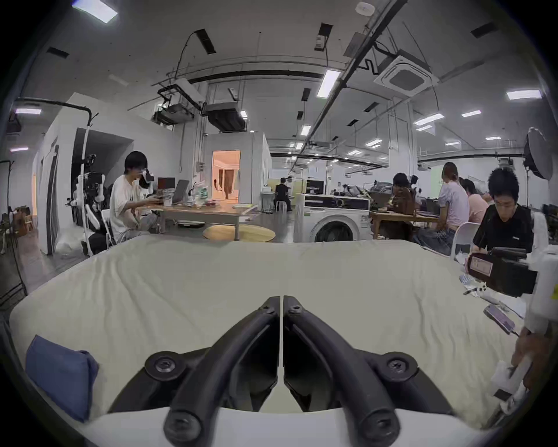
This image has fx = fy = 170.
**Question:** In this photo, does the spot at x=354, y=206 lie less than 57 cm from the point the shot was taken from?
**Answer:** Nope.

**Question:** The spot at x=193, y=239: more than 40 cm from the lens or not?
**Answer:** Yep.

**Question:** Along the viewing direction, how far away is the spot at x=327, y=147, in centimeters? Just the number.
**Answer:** 763.0

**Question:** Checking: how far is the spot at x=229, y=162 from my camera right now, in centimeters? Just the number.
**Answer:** 619.0

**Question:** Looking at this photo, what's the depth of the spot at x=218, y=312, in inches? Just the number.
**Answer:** 14.1

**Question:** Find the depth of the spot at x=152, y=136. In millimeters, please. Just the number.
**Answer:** 3676

